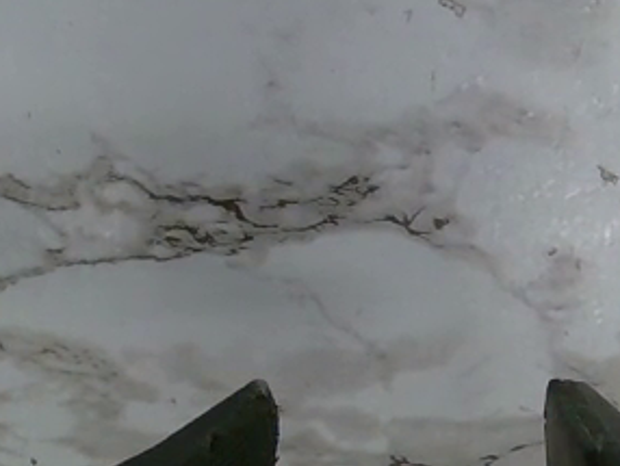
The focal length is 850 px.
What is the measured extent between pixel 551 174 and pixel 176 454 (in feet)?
0.384

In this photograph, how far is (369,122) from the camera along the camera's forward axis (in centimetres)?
18.5

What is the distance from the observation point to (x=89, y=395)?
20.3 centimetres

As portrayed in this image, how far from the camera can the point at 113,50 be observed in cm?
17.8

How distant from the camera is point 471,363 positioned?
8.14 inches

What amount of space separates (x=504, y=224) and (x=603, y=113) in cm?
3.4

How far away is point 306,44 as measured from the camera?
0.589 feet

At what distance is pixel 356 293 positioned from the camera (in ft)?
0.652

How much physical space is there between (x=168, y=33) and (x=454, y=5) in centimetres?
5.8

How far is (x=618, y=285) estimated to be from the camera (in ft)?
0.663

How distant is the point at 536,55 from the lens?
0.183m

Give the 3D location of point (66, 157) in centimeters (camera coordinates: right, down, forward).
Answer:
(-4.9, -1.5, 18.5)

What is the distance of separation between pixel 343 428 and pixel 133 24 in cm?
10.4

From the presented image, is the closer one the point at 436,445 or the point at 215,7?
the point at 215,7

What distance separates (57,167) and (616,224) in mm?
125

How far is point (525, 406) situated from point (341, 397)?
48mm

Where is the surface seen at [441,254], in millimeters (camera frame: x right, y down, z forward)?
(31, 5, 197)

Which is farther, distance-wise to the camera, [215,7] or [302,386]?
[302,386]

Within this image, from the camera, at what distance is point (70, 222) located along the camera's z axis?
0.620 feet

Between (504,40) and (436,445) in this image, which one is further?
(436,445)

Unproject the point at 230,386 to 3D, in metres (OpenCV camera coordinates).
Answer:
(-0.018, 0.037, 0.205)
